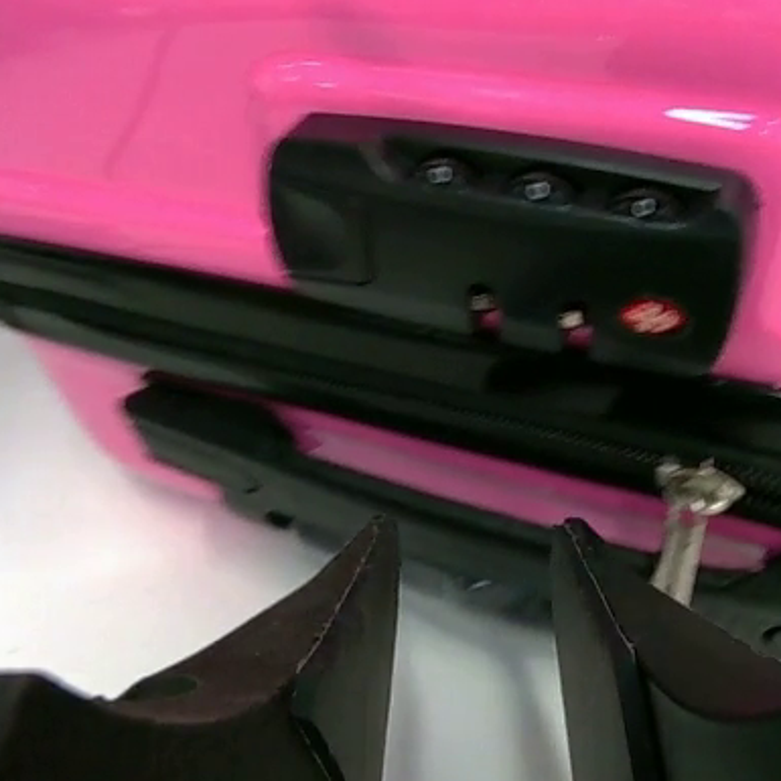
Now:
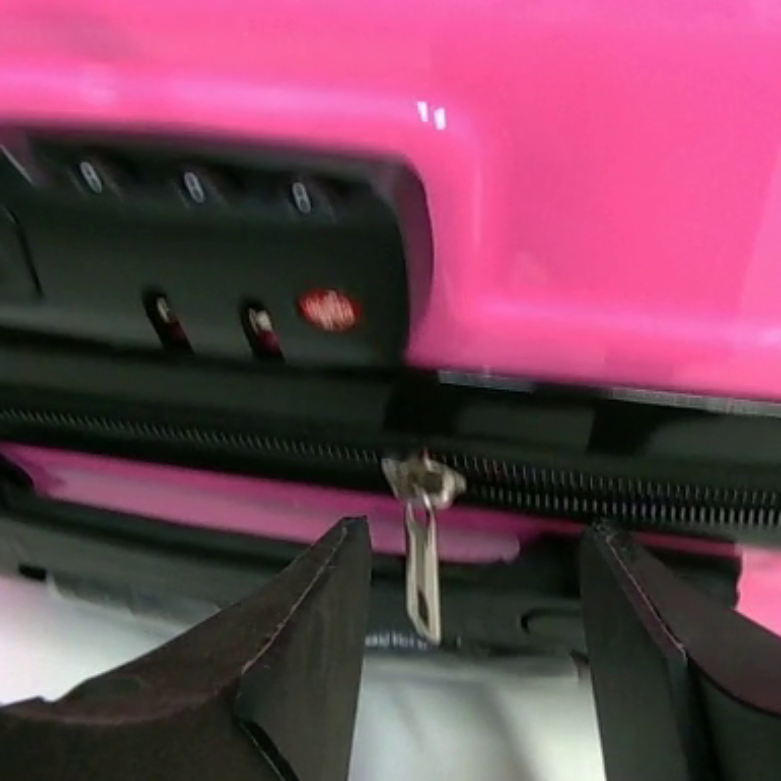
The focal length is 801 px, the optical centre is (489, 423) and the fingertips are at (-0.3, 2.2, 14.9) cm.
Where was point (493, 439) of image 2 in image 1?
[775, 453]
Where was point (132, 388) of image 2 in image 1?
[427, 369]
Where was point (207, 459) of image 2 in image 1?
[482, 441]
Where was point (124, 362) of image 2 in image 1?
[429, 345]
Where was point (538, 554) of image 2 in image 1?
out of view
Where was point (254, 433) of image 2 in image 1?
[536, 422]
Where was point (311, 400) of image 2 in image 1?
[603, 398]
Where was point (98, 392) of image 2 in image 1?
[393, 369]
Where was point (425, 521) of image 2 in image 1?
[689, 524]
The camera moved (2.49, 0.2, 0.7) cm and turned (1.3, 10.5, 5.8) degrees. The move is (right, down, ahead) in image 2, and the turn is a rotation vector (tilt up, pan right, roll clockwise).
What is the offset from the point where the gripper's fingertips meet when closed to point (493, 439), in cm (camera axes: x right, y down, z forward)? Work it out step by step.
Same point in image 1: (775, 453)
Lens distortion: small
Corrected for the turn = (775, 453) rotated by (-1.3, -10.5, -5.8) degrees = (621, 449)
Disparity in x = 621 - 493 = 128 px
Pixels from centre = 621 - 489 = 132 px
Depth = (focal length * move right - pixels from centre * move ahead) / disparity = (801 * 2.49 - 132 * 0.7) / 128 = (1994.49 - 92.4) / 128 = 1902.09 / 128 = 14.9 cm
Right of the camera = (x - centre x) * depth / focal length = (493 - 489) * 14.9 / 801 = 0.1 cm
Down from the camera = (y - centre y) * depth / focal length = (439 - 423) * 14.9 / 801 = 0.3 cm
Offset = (right, down, depth) - fingertips = (0.1, 0.3, 14.9) - (-0.3, 2.2, 14.9) = (0.4, -1.9, 0.0) cm
Would closing now pinch that exact spot? maybe
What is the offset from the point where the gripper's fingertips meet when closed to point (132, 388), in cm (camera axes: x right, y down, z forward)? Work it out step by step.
Same point in image 1: (427, 369)
Lens distortion: small
Corrected for the turn = (427, 369) rotated by (-1.3, -10.5, -5.8) degrees = (271, 400)
Disparity in x = 271 - 132 = 139 px
Pixels from centre = 271 - 489 = -218 px
Depth = (focal length * move right - pixels from centre * move ahead) / disparity = (801 * 2.49 - (-218) * 0.7) / 139 = (1994.49 - (-152.6)) / 139 = 2147.09 / 139 = 15.4 cm
Right of the camera = (x - centre x) * depth / focal length = (132 - 489) * 15.4 / 801 = -6.9 cm
Down from the camera = (y - centre y) * depth / focal length = (388 - 423) * 15.4 / 801 = -0.7 cm
Offset = (right, down, depth) - fingertips = (-6.9, -0.7, 15.4) - (-0.3, 2.2, 14.9) = (-6.6, -2.9, 0.5) cm
Would closing now pinch that exact spot? no
